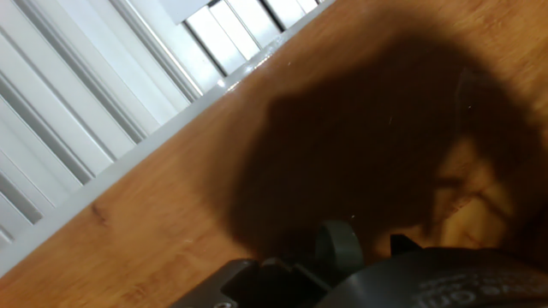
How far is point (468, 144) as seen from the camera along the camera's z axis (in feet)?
0.868

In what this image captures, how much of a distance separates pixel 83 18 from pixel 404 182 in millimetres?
231

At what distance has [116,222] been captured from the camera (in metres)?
0.261

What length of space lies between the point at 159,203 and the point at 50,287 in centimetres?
9.8

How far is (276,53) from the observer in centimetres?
24.5

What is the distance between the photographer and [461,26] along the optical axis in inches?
9.79

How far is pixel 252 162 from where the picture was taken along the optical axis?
0.258m

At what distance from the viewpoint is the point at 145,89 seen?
0.245 meters

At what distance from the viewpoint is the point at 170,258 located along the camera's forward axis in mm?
268

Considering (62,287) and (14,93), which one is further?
(62,287)

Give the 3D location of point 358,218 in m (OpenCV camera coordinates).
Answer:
(0.055, 0.044, 0.271)

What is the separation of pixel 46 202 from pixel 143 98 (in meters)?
0.095

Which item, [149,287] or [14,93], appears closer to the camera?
[14,93]

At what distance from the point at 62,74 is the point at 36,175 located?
0.224 ft

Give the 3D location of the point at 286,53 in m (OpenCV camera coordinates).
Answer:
(0.004, -0.065, 0.246)

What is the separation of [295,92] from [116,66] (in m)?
0.113

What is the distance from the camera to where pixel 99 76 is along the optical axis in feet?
0.794

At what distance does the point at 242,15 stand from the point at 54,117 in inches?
5.30

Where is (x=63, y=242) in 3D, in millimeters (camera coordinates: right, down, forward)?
(-145, 58, 261)

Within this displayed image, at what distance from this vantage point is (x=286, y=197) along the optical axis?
0.264 m
